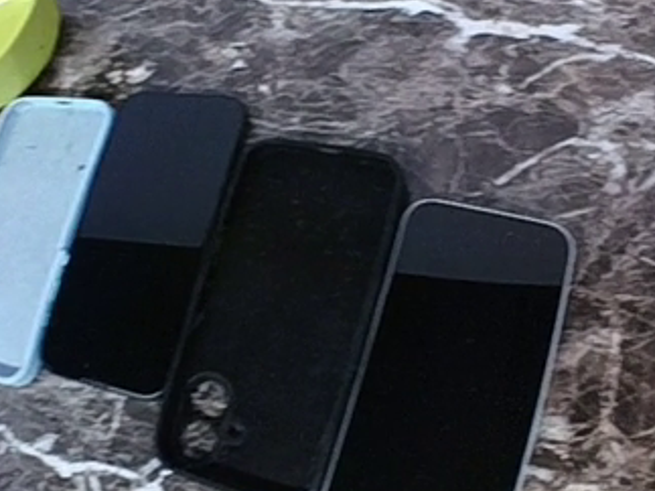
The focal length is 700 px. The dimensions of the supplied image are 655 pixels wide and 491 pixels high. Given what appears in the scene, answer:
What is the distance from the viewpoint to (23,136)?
1.155 ft

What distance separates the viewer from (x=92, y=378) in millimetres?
292

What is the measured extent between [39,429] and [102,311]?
0.215ft

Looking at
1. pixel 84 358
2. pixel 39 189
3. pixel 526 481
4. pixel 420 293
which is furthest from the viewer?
pixel 39 189

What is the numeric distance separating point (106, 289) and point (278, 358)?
9.0 cm

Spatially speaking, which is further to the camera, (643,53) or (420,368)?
(643,53)

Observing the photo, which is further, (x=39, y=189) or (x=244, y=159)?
(x=39, y=189)

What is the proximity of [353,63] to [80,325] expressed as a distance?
0.177 m

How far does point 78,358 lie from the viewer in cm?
29.7

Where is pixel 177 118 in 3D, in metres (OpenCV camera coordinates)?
(-0.072, -0.061, 0.326)

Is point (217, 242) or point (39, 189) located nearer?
point (217, 242)

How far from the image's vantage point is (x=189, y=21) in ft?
1.163

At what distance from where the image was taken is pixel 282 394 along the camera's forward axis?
27.3cm

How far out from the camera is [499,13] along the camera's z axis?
312mm

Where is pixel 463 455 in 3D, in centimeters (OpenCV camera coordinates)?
(5.2, 7.7, 24.8)

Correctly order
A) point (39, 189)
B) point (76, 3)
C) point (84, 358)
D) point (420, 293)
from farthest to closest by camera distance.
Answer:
point (76, 3) → point (39, 189) → point (84, 358) → point (420, 293)

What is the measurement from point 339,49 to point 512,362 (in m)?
0.167

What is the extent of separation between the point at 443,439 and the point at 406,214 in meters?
0.092

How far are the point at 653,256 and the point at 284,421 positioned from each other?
0.163m

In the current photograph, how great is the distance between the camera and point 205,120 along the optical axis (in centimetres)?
32.2

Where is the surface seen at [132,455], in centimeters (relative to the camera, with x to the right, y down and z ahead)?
(-8.4, 9.2, 28.5)

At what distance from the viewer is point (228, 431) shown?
27.4 cm

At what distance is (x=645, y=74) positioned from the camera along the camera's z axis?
28.6 cm
